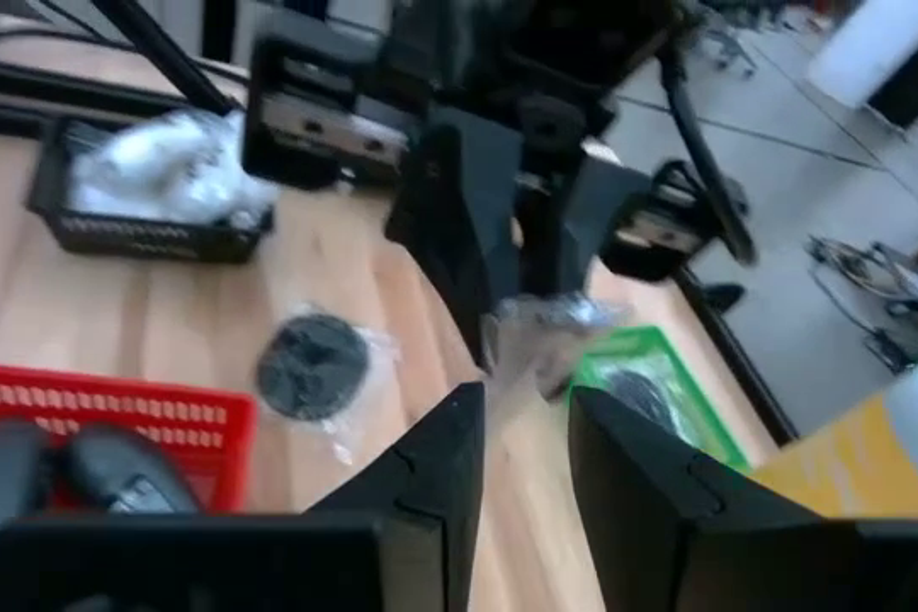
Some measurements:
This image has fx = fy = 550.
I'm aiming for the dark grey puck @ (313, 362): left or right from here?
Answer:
Left.
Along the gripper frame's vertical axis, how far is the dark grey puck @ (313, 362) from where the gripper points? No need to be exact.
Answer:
Down 13 cm.
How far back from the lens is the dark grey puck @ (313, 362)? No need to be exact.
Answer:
42 cm.
